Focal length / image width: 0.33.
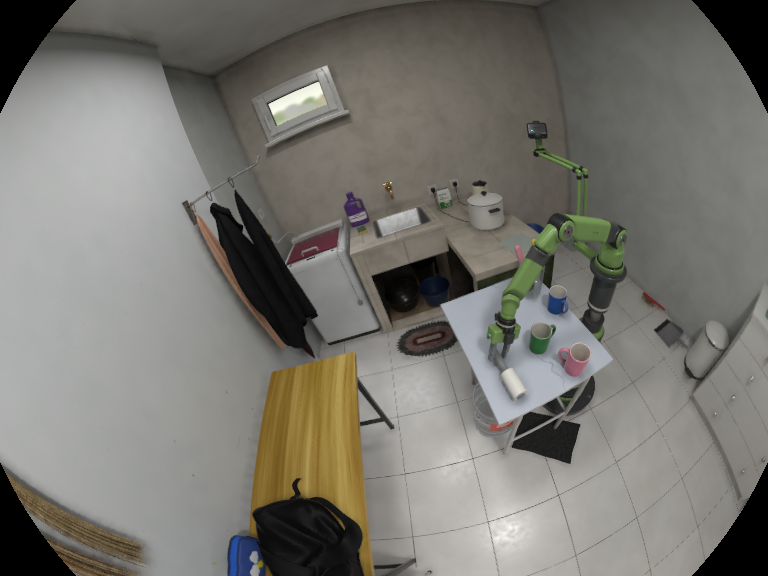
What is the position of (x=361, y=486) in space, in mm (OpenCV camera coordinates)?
(-69, 611, 614)

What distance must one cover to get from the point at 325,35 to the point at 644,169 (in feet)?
8.785

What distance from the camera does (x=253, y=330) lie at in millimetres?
1149

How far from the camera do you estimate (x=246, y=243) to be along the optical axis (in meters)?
0.990

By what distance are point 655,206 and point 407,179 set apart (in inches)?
84.69

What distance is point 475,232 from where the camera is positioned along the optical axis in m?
1.624

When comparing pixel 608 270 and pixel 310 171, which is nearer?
pixel 608 270

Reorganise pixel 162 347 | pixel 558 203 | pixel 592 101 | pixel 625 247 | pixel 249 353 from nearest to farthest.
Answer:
pixel 162 347, pixel 249 353, pixel 592 101, pixel 625 247, pixel 558 203

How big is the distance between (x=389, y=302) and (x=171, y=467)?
6.483ft

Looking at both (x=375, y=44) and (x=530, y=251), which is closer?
(x=530, y=251)

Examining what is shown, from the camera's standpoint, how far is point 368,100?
160.9 cm

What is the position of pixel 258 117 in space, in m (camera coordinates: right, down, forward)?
(-1.012, -1.375, 1.552)

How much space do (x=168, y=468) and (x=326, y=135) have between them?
2.193 metres

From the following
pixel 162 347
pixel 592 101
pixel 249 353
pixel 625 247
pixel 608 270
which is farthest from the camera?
pixel 625 247

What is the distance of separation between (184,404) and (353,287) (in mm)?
1421

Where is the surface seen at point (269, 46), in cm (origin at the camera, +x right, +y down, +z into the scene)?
(-90.0, -189.8, 120.1)

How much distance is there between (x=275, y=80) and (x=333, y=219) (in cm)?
134.2

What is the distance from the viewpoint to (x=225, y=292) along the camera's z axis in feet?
3.325

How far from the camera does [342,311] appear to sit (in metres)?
2.024

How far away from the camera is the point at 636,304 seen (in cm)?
139.8

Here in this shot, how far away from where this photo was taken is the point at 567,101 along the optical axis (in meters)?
1.520

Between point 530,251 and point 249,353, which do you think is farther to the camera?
point 249,353

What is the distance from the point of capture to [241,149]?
167.1 centimetres
